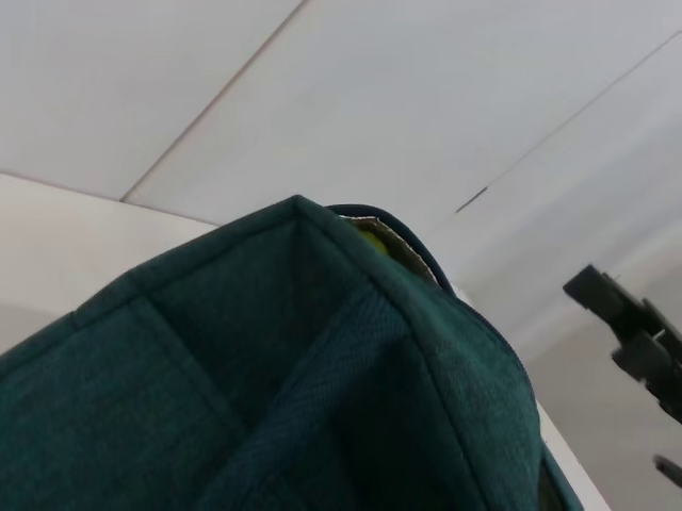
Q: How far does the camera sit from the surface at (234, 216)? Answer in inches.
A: 20.6
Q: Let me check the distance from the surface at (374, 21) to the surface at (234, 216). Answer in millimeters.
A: 192
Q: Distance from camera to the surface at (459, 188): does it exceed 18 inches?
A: yes
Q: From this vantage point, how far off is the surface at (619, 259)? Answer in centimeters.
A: 127.2
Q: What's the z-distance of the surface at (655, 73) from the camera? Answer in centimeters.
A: 66.5
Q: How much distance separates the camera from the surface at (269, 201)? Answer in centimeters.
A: 52.8
